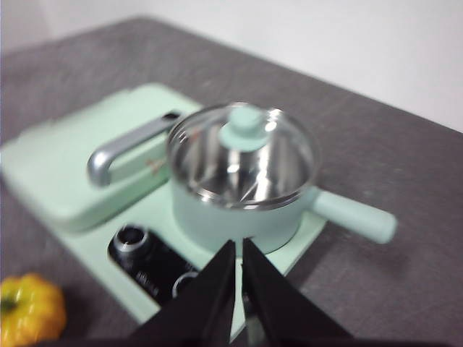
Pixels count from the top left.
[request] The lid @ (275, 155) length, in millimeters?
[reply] approximately 153 millimeters
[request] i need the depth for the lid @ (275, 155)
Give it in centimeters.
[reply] approximately 37.0 centimeters
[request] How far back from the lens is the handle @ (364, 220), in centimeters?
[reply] approximately 31.6 centimeters
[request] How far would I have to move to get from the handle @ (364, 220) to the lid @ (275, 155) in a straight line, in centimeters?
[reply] approximately 11.6 centimeters
